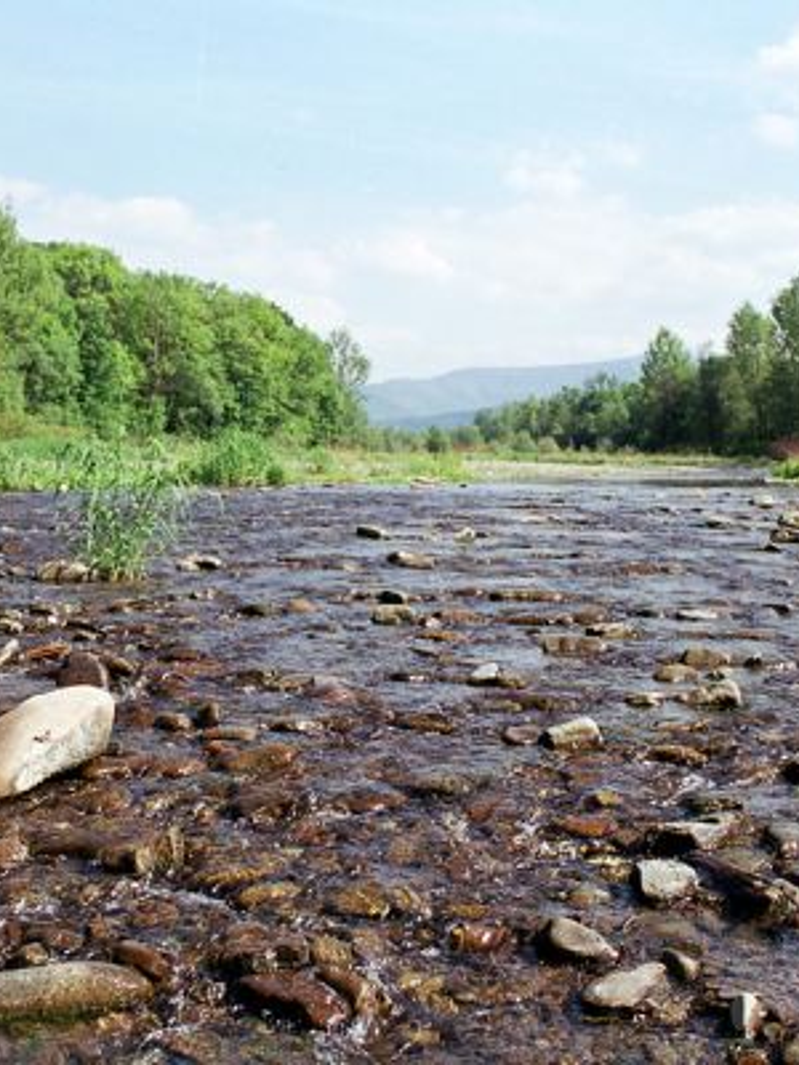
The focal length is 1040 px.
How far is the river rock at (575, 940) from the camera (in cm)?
348.0
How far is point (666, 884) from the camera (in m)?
3.95
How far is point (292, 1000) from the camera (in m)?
3.18
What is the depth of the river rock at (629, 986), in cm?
320.8
